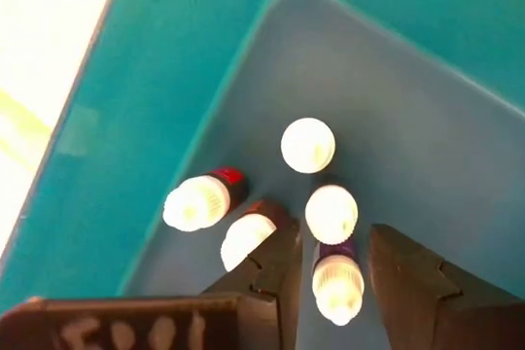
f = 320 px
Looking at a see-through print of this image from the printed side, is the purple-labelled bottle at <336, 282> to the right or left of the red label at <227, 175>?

Right.

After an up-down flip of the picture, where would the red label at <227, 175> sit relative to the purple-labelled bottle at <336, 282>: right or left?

Left.

